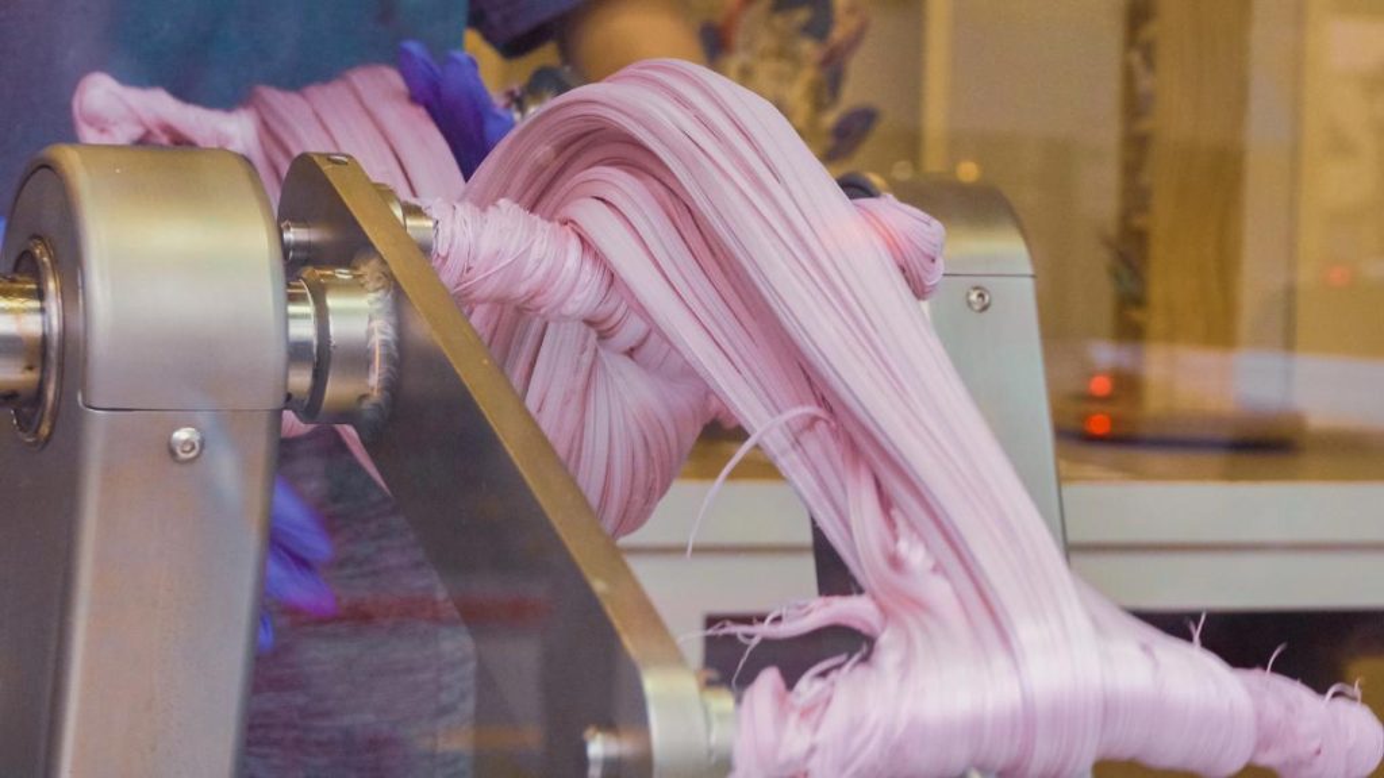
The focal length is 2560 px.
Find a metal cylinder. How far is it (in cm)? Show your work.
Pixel: (339, 343)
Opposite edges: (338, 423), (342, 268)
Span in the image = sqrt((342 - 338)^2 + (423 - 268)^2) = 155 px
Physical span: about 6.0 cm
Depth = focal length * physical span / span in the image = 2560 * 6.0 / 155 = 99.1 cm
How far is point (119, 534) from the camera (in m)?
0.958
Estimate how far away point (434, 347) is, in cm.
95.6
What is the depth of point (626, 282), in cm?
103.7
